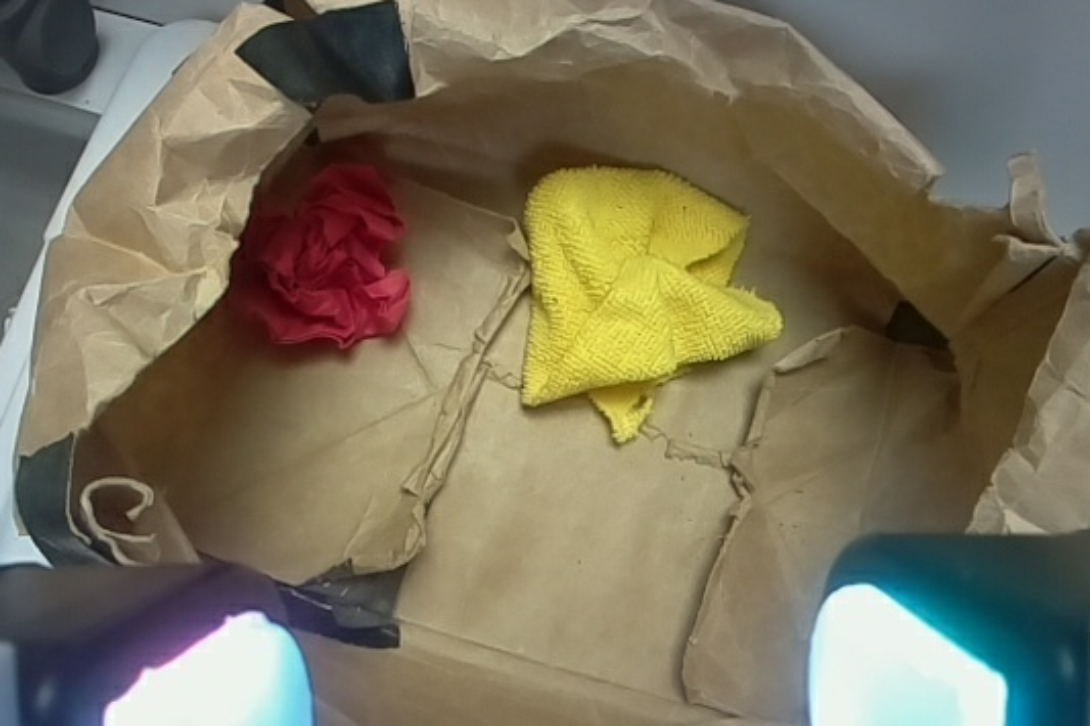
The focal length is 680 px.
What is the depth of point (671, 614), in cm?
24.8
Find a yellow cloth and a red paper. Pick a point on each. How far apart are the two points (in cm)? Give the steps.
Yellow cloth: pixel (639, 295), depth ≈ 23.1 cm
Red paper: pixel (326, 258), depth ≈ 22.2 cm
Offset in the image plane ≈ 10.5 cm
Depth offset = 23.1 − 22.2 = 0.9 cm
Straight-line distance = √(offset in the image plane² + depth offset²) = √(10.5² + 0.9²) = 10.5 cm
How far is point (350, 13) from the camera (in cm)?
15.9
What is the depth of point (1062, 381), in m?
0.154
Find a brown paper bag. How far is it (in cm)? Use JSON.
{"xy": [925, 215], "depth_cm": 18.3}
